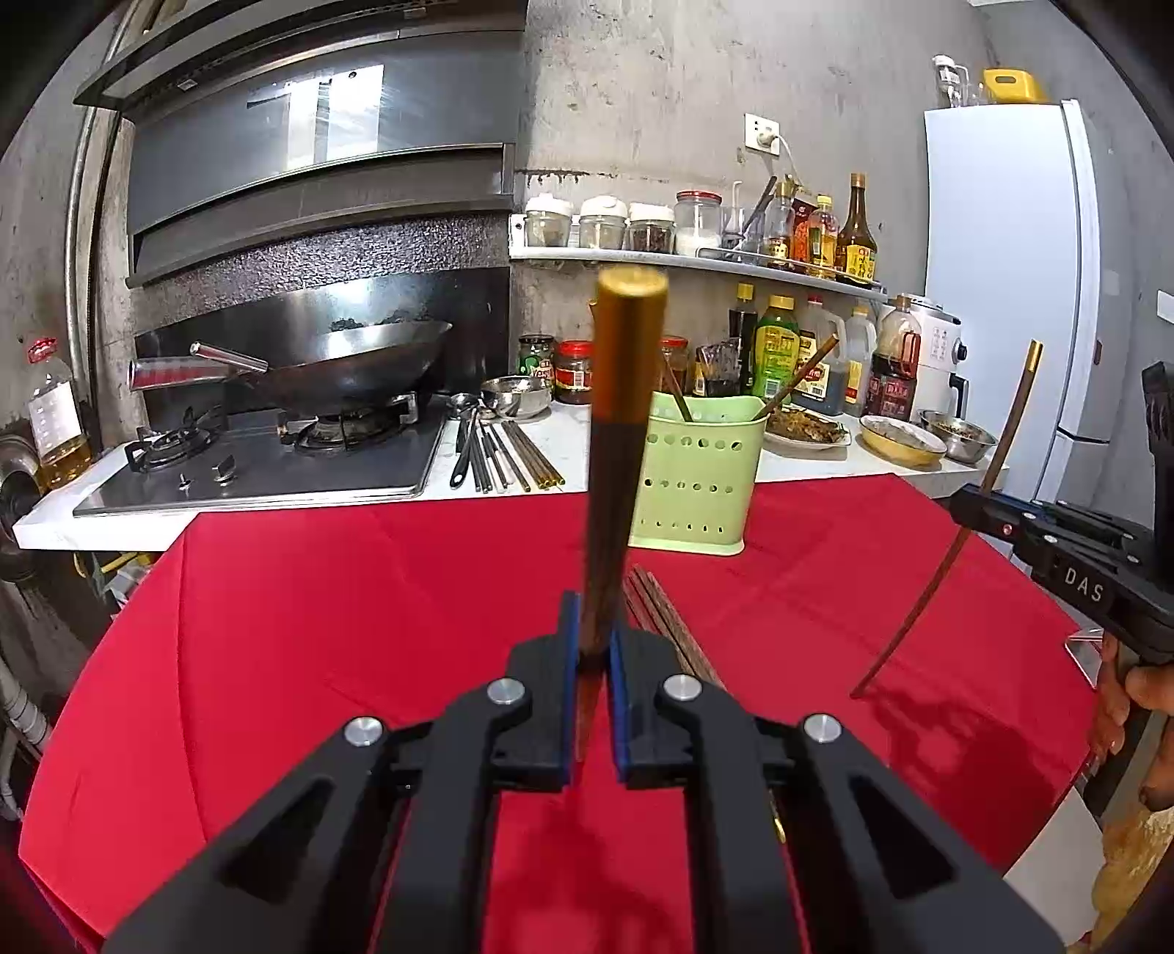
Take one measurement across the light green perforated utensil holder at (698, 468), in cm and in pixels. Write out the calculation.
True size ≈ 15.2 cm
Opposite edges: (686, 551), (711, 397)
Size in the image = √((711 − 686)² + (551 − 397)²) = 156 px
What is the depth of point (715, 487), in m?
0.383
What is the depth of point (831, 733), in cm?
6.2
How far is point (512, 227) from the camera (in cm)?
69.3
